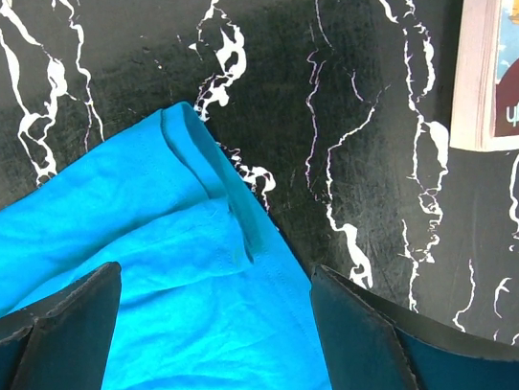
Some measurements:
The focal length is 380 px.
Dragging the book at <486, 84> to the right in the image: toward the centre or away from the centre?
Away from the centre.
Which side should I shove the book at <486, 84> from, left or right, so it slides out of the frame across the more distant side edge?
Right.
